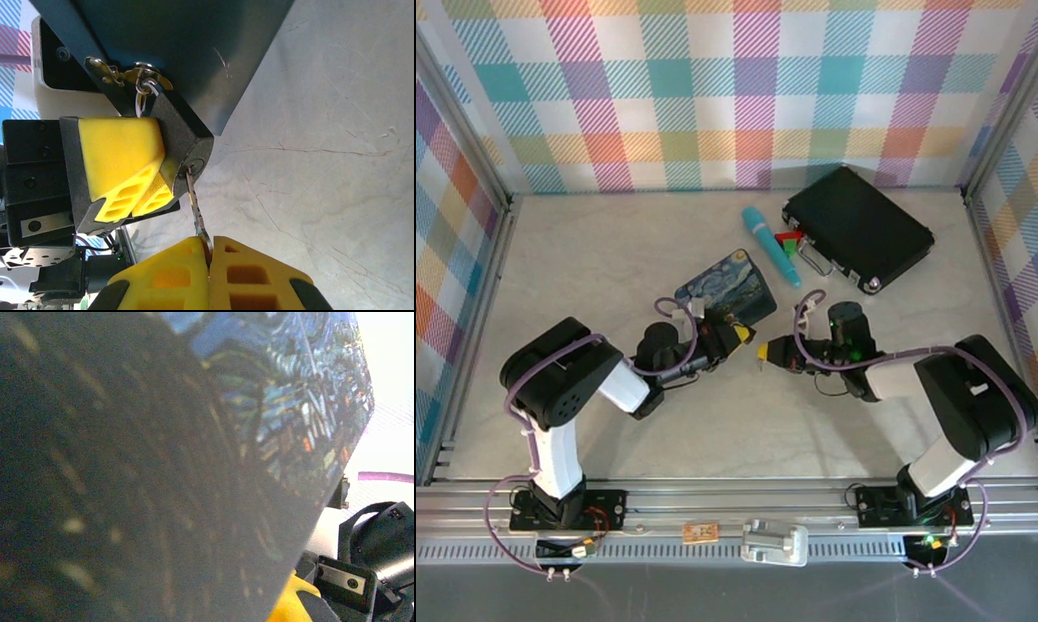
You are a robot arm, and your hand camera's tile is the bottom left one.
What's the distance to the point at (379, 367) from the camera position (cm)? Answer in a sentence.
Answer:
The image puts the point at (379, 367) at a depth of 61.2 cm.
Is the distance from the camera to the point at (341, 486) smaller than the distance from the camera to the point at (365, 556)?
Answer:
Yes
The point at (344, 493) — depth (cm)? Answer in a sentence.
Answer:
The estimated depth of the point at (344, 493) from the camera is 16.6 cm.
